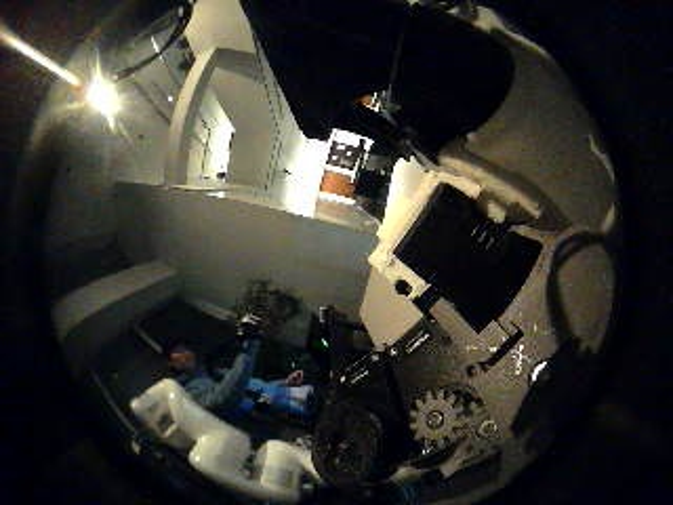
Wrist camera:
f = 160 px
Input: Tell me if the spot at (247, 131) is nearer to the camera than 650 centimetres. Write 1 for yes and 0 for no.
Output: 1
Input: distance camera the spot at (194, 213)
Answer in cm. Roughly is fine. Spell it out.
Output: One hundred eighty-two centimetres
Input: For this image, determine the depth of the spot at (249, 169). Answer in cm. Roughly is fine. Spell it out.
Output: Three hundred fifty-five centimetres
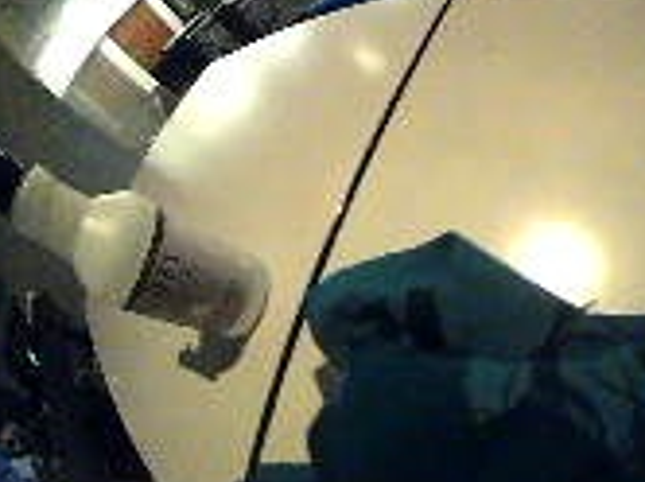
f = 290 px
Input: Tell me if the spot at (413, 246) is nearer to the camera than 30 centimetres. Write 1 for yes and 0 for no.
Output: 1
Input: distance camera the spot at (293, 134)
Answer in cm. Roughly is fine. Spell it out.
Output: Thirty-six centimetres
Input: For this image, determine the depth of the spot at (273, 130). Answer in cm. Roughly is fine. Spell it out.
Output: Thirty-nine centimetres
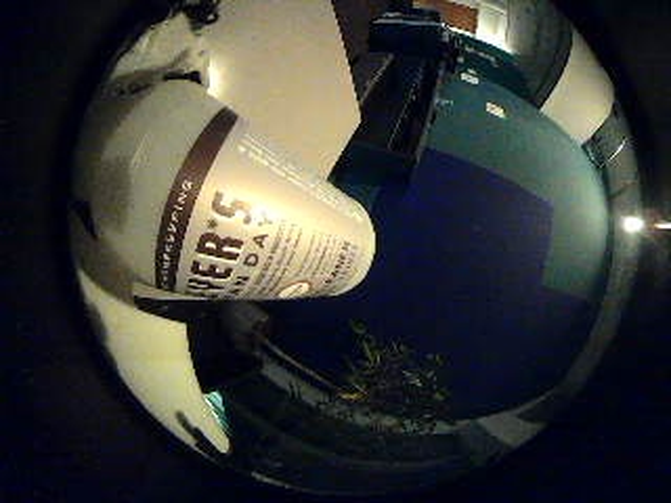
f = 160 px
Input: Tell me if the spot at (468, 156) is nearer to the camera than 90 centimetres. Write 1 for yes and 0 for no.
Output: 0
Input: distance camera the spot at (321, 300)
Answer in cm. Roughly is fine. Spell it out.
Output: One hundred forty-one centimetres
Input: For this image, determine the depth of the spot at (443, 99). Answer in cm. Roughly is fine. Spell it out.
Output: One hundred fifty-nine centimetres
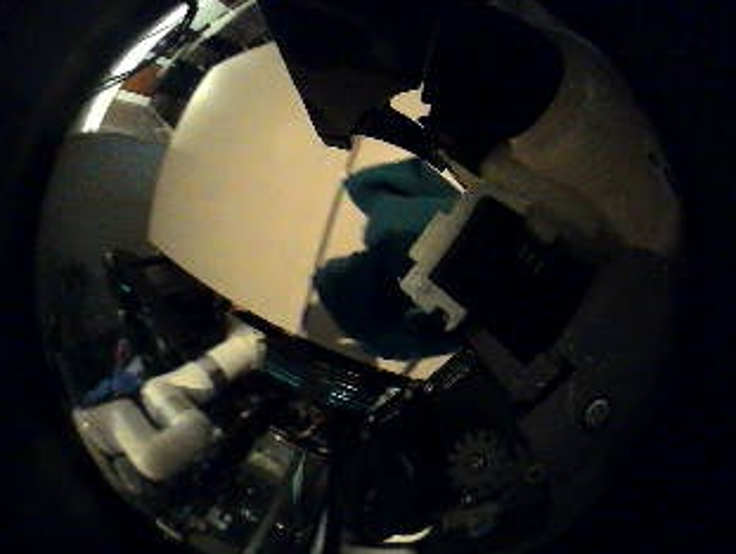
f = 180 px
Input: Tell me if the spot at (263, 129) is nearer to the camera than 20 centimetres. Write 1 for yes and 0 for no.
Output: 0
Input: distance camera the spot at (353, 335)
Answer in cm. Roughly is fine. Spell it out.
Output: Thirty-two centimetres
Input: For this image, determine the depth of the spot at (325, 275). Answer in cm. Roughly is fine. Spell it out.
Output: Thirty centimetres
